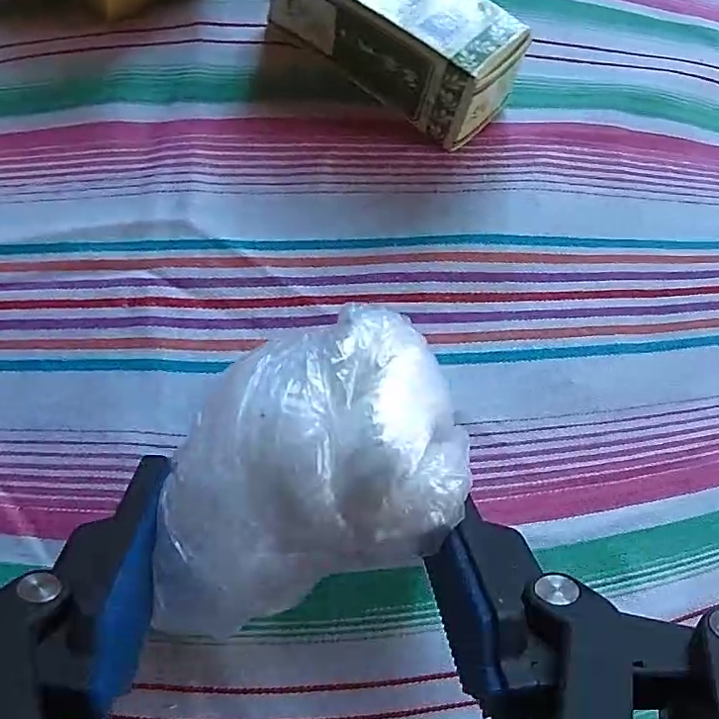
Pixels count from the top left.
- the plastic bag z-depth: 8.9 centimeters
- width of the plastic bag in scene: 5.3 centimeters
